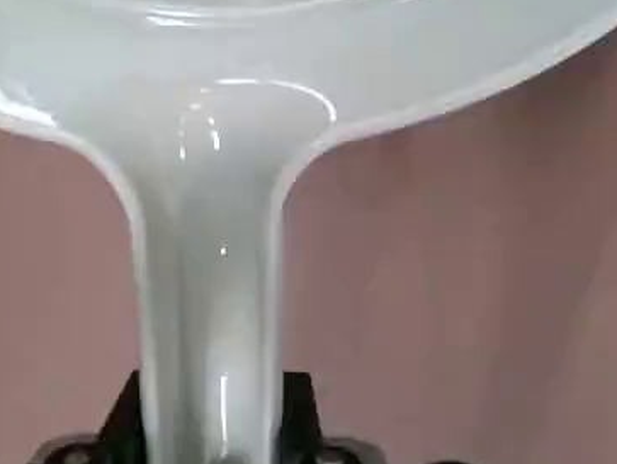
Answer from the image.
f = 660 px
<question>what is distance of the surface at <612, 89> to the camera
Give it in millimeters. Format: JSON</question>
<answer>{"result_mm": 272}</answer>
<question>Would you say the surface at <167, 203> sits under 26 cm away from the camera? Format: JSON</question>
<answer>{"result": true}</answer>
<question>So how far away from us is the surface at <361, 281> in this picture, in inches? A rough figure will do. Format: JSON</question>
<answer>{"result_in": 12}</answer>
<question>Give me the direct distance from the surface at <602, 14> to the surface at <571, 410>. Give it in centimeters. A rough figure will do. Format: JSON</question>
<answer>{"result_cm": 27}</answer>
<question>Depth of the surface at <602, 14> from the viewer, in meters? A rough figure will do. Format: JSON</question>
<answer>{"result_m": 0.12}</answer>
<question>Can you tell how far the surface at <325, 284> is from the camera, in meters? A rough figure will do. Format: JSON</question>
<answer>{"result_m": 0.32}</answer>
